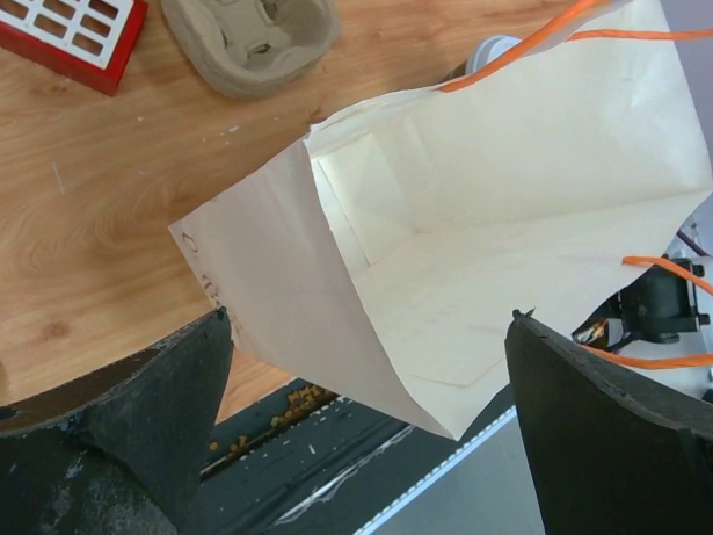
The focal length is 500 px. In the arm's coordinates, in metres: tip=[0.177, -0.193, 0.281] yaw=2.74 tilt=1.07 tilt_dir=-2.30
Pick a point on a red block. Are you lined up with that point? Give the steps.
Red block: pixel (65, 21)
Where the gripper would land if lowered straight down: (189, 310)
Offset right in the picture ≈ -0.092 m
Offset up in the picture ≈ 0.186 m
Picture right, in the arm's axes = (cos(yaw), sin(yaw)) = (cos(2.74), sin(2.74)) = (-0.920, 0.391)
Picture up, in the arm's axes = (-sin(yaw), cos(yaw)) = (-0.391, -0.920)
Move = offset right × picture right + offset up × picture up = -0.092 × (-0.920, 0.391) + 0.186 × (-0.391, -0.920) = (0.012, -0.207) m
New position = tip + move = (0.177, -0.193) + (0.012, -0.207) = (0.189, -0.400) m
Distance to move = √(0.012² + (-0.207)²) = 0.207 m
Lined up (within 0.02 m)? 0.207 ≥ 0.02, so no
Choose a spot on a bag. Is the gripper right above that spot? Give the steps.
Bag: pixel (427, 222)
Where the gripper would land if lowered straight down: (189, 310)
Offset right in the picture ≈ 0.206 m
Offset up in the picture ≈ 0.084 m
Picture right, in the arm's axes = (cos(yaw), sin(yaw)) = (cos(2.74), sin(2.74)) = (-0.920, 0.391)
Picture up, in the arm's axes = (-sin(yaw), cos(yaw)) = (-0.391, -0.920)
Move = offset right × picture right + offset up × picture up = 0.206 × (-0.920, 0.391) + 0.084 × (-0.391, -0.920) = (-0.222, 0.003) m
New position = tip + move = (0.177, -0.193) + (-0.222, 0.003) = (-0.045, -0.190) m
Distance to move = √((-0.222)² + 0.003²) = 0.222 m
Lined up (within 0.02 m)? 0.222 ≥ 0.02, so no
